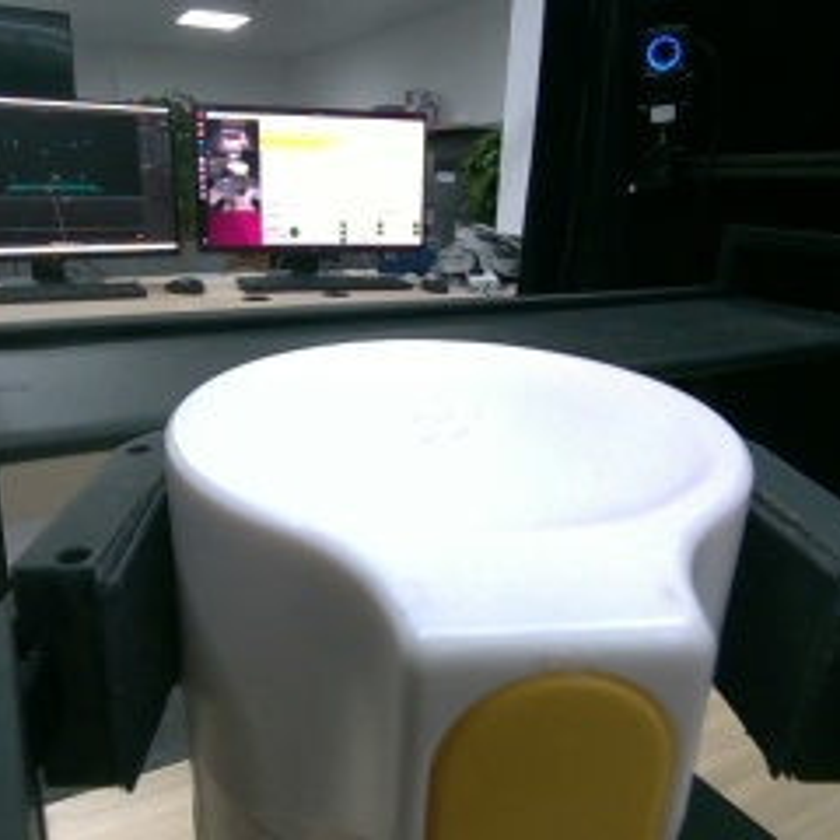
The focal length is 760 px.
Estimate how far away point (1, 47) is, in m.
3.277
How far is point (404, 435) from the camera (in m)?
0.081
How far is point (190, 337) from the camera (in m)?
0.268
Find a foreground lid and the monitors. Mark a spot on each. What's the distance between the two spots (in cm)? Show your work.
Foreground lid: at (453, 509), depth ≈ 6.7 cm
Monitors: at (155, 173), depth ≈ 187.1 cm
Offset in the image plane ≈ 81.2 cm
Depth offset = 187.1 − 6.7 = 180.4 cm
Total distance = √(offset in the image plane² + depth offset²) = √(81.2² + 180.4²) = 197.8 cm
